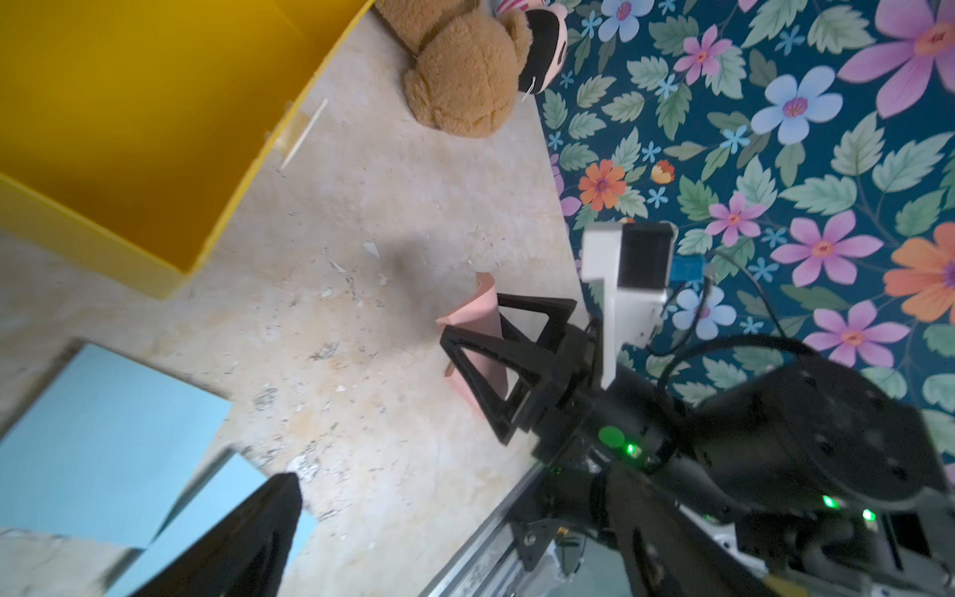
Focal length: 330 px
**Question:** With y growing downward, would a filter keeping objects whose y is smaller than the y of the light blue sticky note near <104, 448> keep the brown teddy bear?
(A) no
(B) yes
**Answer:** B

**Question:** Seen from the camera, in which direction would pushing the light blue sticky note near <104, 448> sideways never bring it nearer to the brown teddy bear: left or right?
(A) right
(B) left
**Answer:** B

**Question:** If the image were flipped left-to-right, on which side of the light blue sticky note near <104, 448> would the pink sticky note near <475, 316> be, left or right?
(A) right
(B) left
**Answer:** B

**Question:** If the brown teddy bear and the light blue sticky note near <104, 448> were slid sideways until both sat on one line of sight from the camera, which would be hidden behind the other, the brown teddy bear or the light blue sticky note near <104, 448>?
(A) the light blue sticky note
(B) the brown teddy bear
**Answer:** B

**Question:** If a ripple spread out evenly in all directions from the camera, which object would it pass first, the brown teddy bear or the light blue sticky note near <104, 448>?
(A) the light blue sticky note
(B) the brown teddy bear
**Answer:** A

